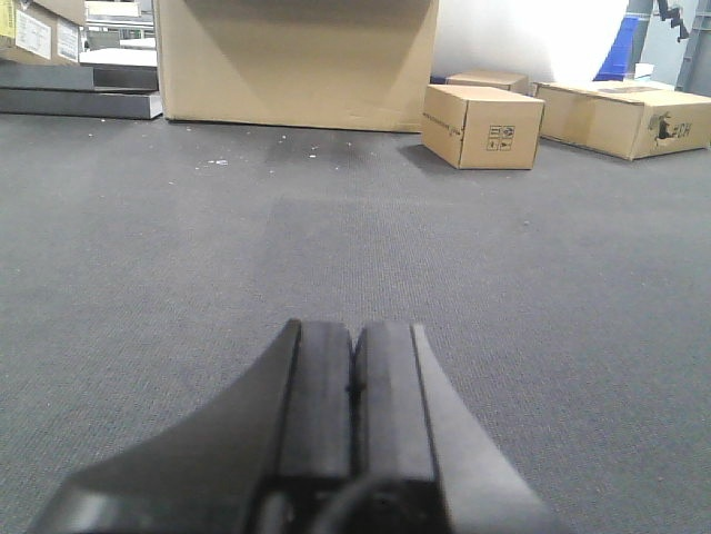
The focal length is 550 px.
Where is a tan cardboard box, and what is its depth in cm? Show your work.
Position in the image: (322, 63)
Opposite edges: (159, 65), (430, 65)
Apparent span = 430 - 159 = 271 px
True span ≈ 43.2 cm
Depth = focal length × true span / apparent span = 550 × 43.2 / 271 = 87.7 cm
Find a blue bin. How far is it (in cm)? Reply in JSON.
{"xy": [613, 69], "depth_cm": 149.4}
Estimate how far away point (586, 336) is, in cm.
38.0
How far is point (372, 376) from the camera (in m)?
0.096
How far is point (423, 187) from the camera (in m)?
0.666
